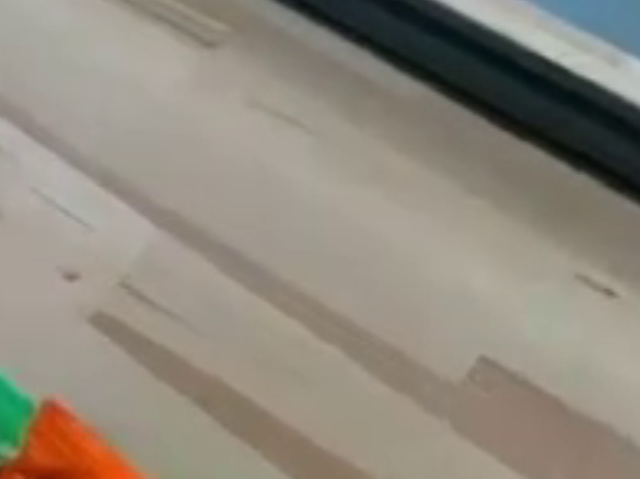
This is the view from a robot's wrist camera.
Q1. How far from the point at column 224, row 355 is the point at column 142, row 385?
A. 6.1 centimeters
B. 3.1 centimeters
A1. B

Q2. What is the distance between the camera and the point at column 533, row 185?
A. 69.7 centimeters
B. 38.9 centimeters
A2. B

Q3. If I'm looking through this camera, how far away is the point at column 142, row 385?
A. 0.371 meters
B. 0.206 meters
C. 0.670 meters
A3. A

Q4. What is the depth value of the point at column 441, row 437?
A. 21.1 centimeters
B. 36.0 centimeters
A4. B

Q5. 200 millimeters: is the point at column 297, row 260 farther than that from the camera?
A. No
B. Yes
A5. B

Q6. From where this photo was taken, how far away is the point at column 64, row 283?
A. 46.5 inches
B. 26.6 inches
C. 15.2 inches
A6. C

